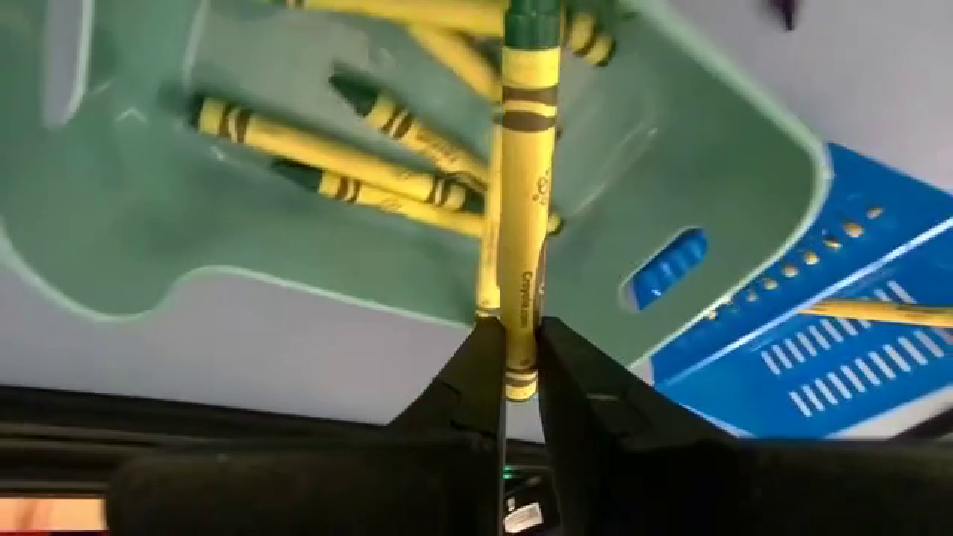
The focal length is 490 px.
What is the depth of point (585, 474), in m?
0.074
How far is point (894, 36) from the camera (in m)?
0.153
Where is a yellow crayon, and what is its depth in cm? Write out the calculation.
Pixel: (230, 121)
Edge pixels: (196, 111), (471, 199)
Span in pixels = sqrt((471 - 196)**2 + (199 - 111)**2) = 289 px
Physical span ~ 8.2 cm
Distance = focal length * physical span / span in pixels = 490 * 8.2 / 289 = 13.9 cm
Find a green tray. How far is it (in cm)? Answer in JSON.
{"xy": [682, 127], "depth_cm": 14.7}
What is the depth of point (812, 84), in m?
0.160
